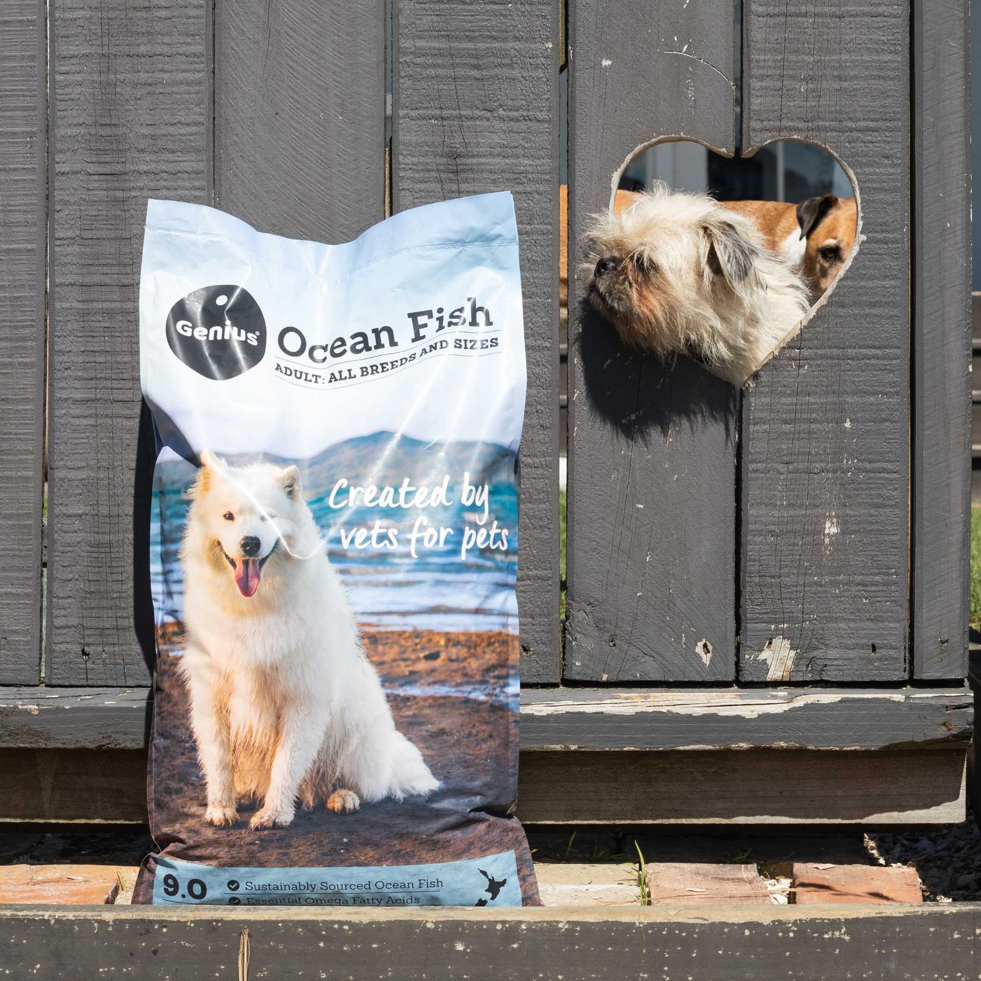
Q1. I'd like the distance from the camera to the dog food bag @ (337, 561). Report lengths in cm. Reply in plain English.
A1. Roughly 128 centimetres from the viewpoint.

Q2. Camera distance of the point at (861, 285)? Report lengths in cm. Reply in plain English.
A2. That's 141 centimetres.

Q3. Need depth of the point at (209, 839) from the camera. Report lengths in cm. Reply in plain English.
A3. The depth is 129 centimetres.

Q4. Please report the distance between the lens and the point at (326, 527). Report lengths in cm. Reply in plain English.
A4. About 128 centimetres from the camera.

